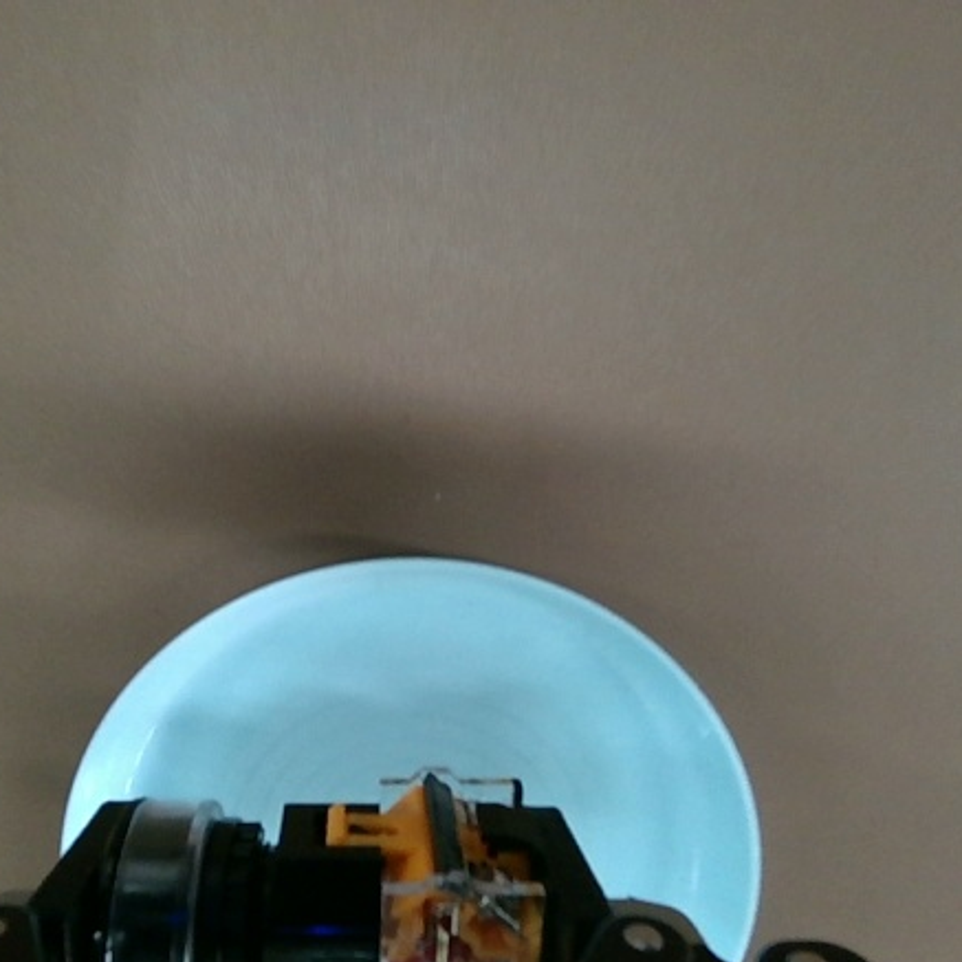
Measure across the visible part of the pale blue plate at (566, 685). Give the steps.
Actual size: about 15.9 cm
Edges: (133, 680), (749, 788)
Size in pixels = sqrt((749 - 133)^2 + (788 - 680)^2) = 625 px
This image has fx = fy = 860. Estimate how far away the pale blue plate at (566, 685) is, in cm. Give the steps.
Distance = focal length * actual size / size in pixels = 860 * 15.9 / 625 = 21.9 cm
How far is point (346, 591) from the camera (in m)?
0.218
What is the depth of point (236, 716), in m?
0.232
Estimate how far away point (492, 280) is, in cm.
20.9
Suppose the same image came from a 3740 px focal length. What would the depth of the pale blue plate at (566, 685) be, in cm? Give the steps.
Distance = focal length * actual size / size in pixels = 3740 * 15.9 / 625 = 95.1 cm
